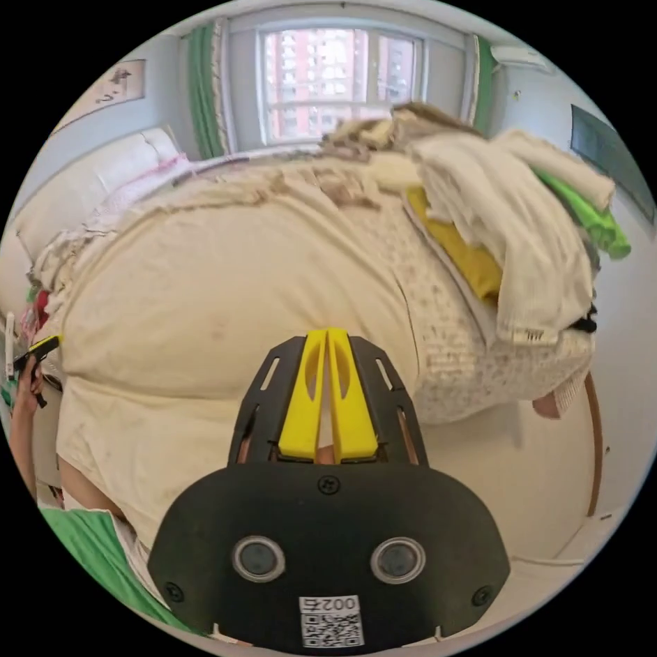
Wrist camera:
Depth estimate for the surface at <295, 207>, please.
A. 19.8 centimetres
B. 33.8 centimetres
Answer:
B
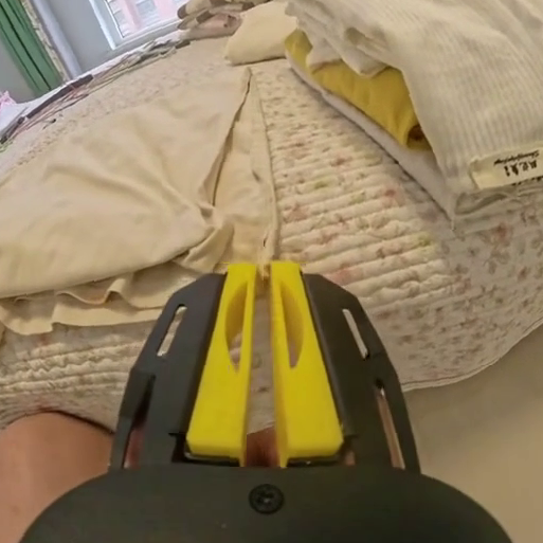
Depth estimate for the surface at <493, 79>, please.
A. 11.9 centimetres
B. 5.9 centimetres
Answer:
A
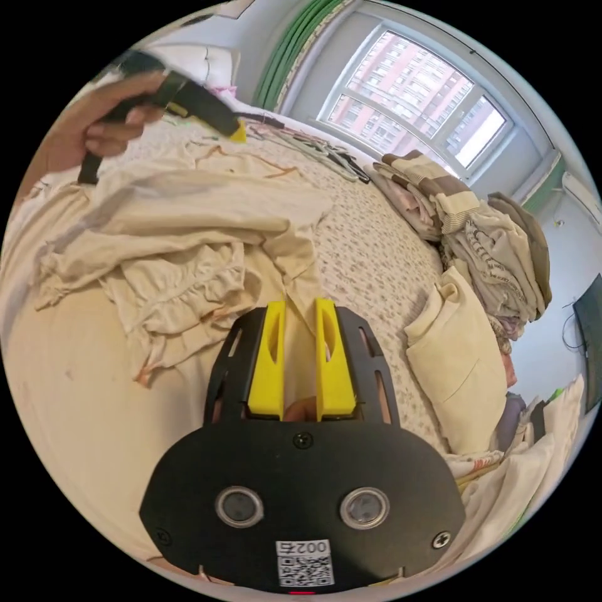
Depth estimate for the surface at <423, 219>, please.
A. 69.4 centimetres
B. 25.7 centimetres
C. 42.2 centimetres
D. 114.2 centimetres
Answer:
C
